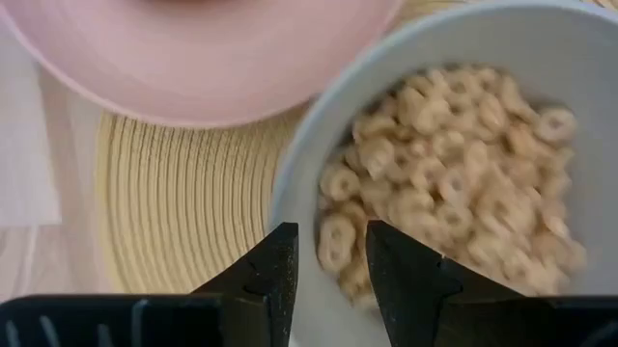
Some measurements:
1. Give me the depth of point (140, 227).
175 mm.
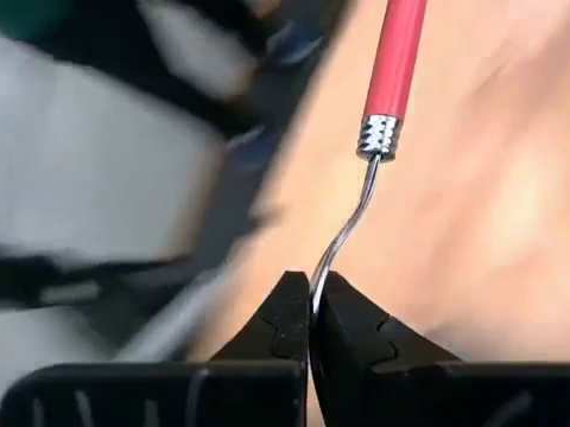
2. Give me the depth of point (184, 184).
1576 mm.
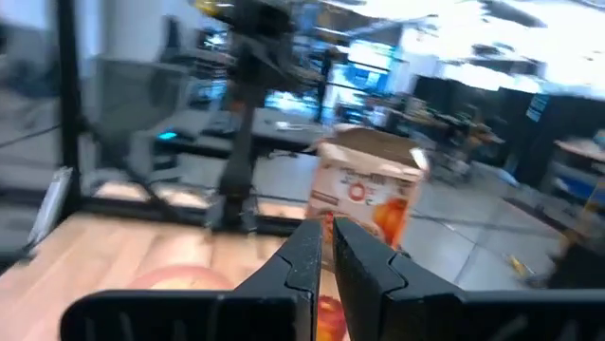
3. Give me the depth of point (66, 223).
667 mm.
